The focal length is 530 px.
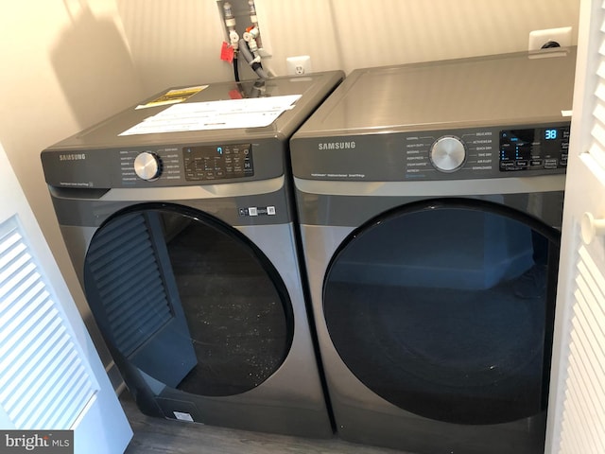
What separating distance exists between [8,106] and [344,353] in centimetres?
103

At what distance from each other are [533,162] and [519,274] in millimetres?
207

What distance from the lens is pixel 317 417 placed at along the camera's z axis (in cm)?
132

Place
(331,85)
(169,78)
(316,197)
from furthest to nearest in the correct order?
(169,78) → (331,85) → (316,197)

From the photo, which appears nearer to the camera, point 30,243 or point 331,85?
point 30,243

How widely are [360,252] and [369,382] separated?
0.33 metres

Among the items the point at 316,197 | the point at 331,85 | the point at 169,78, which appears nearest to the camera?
the point at 316,197

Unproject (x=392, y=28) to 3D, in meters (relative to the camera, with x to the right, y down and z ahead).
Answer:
(0.25, -0.56, 1.48)

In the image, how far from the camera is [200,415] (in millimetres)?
1453

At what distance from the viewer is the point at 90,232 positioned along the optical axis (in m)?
1.21

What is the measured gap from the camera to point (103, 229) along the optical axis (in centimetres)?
119

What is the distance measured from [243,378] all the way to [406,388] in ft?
1.31

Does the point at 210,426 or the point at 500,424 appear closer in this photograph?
the point at 500,424

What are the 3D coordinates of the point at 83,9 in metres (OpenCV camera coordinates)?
(-0.66, -0.65, 1.58)

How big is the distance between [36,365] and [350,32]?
117cm

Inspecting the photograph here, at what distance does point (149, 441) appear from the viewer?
1.50 metres

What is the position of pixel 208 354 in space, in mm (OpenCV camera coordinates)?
(-232, 314, 1301)

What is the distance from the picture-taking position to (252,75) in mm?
1670

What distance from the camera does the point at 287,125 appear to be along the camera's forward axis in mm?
1049

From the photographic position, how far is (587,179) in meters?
0.70

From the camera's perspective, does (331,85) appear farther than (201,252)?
Yes

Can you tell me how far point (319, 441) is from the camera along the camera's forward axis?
1400mm

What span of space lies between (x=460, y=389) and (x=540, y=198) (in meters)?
0.45
